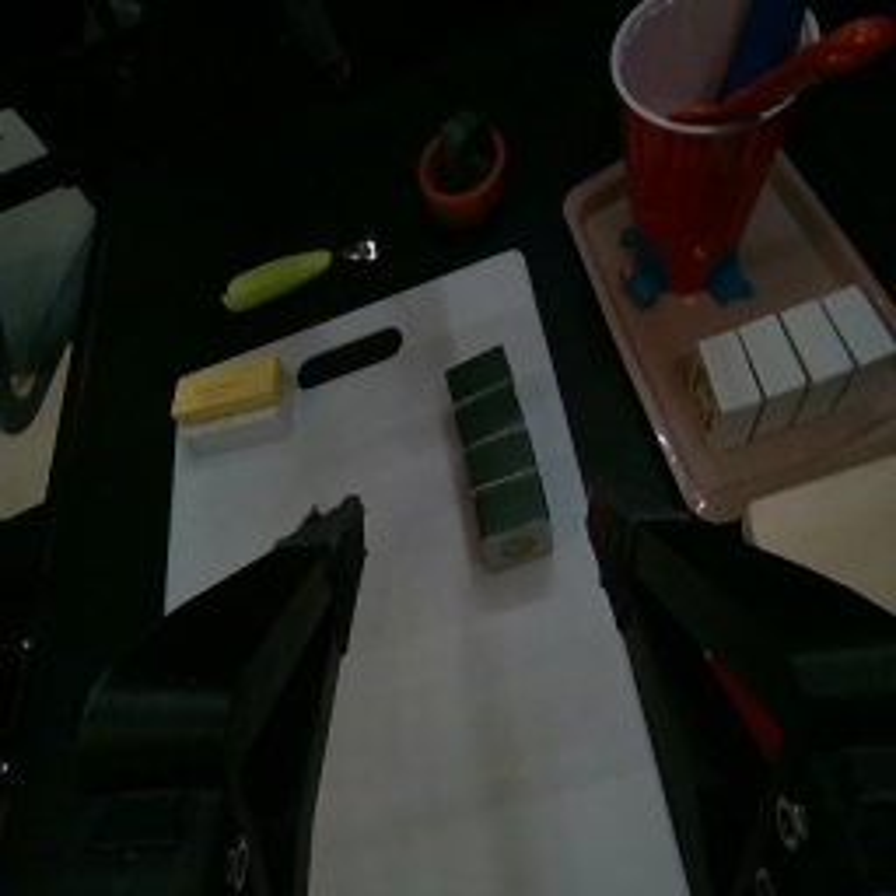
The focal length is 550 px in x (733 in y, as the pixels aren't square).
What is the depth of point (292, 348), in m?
0.416
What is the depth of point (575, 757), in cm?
27.0
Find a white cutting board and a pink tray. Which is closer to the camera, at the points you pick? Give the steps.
White cutting board: at (491, 736), depth: about 28.2 cm
Pink tray: at (792, 250), depth: about 34.9 cm
Compare the depths: 28.2 < 34.9
Closer to the camera: white cutting board
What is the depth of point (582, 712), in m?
0.277
